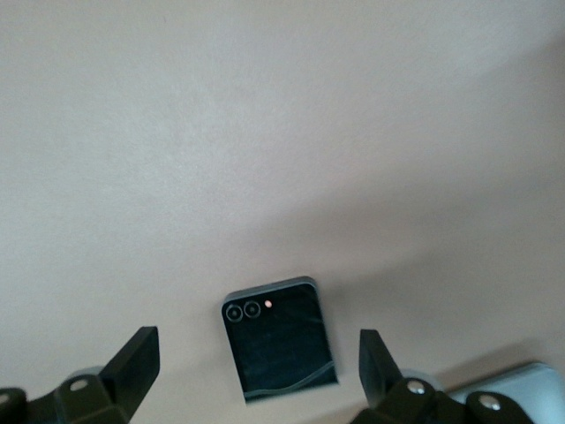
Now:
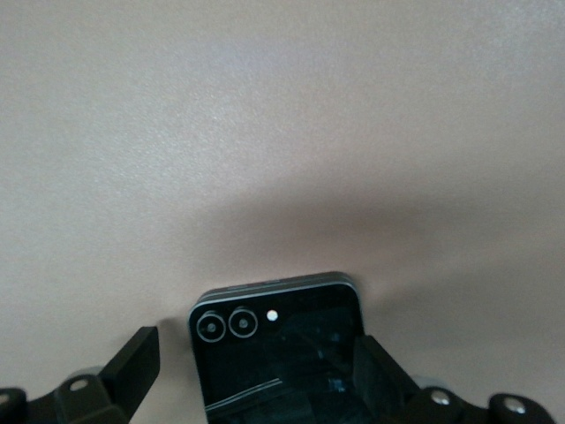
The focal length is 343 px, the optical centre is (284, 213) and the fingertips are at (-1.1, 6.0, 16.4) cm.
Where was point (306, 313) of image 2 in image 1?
[288, 301]
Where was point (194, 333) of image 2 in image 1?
[225, 317]
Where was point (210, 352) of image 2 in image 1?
[235, 327]
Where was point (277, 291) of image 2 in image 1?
[269, 290]
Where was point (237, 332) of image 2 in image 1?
[249, 314]
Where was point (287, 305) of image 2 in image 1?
[276, 297]
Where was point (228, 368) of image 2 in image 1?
[247, 336]
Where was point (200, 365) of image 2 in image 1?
[230, 335]
